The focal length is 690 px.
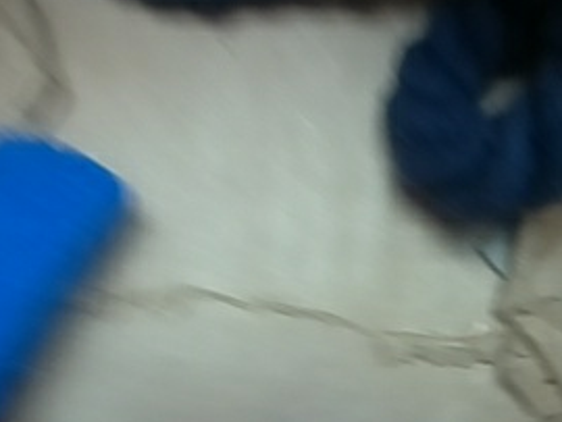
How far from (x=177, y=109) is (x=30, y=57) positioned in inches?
1.28

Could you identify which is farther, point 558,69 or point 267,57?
point 267,57

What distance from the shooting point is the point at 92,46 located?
14.6 centimetres

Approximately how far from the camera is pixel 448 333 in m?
0.137

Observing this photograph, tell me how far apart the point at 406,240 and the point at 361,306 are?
0.65 inches

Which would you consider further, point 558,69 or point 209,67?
point 209,67

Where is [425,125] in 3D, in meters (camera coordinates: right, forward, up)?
(0.025, 0.123, 0.015)

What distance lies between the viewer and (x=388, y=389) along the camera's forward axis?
0.135 m

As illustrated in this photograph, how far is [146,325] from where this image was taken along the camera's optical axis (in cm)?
13.6

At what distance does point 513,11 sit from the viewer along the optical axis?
126 millimetres

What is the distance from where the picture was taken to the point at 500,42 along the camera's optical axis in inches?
5.15

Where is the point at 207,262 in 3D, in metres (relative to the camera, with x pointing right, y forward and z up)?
(-0.015, 0.139, -0.010)

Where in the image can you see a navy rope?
[502, 98]

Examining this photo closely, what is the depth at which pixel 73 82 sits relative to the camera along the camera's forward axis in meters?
0.144

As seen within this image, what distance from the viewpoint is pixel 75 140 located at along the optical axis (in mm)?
142

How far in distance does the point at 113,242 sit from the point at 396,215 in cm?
5.7
